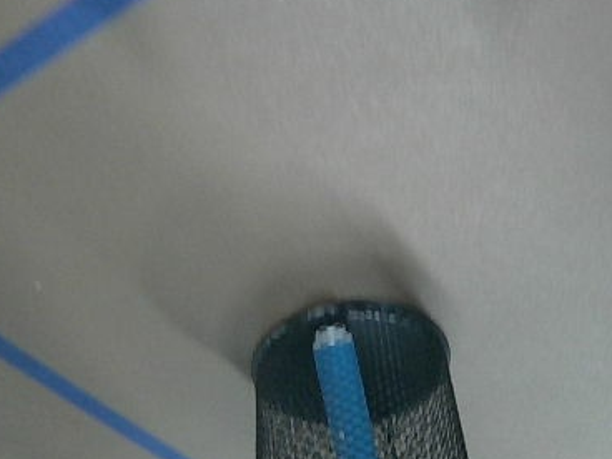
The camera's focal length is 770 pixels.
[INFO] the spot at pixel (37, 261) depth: 264 mm.
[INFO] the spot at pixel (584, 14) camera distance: 209 mm.
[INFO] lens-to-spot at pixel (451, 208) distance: 256 mm.
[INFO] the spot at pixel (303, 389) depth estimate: 294 mm.
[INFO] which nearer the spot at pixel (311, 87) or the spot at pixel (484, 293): The spot at pixel (311, 87).
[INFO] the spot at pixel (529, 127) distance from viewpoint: 234 mm.
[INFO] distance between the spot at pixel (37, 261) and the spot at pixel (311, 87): 113 mm.
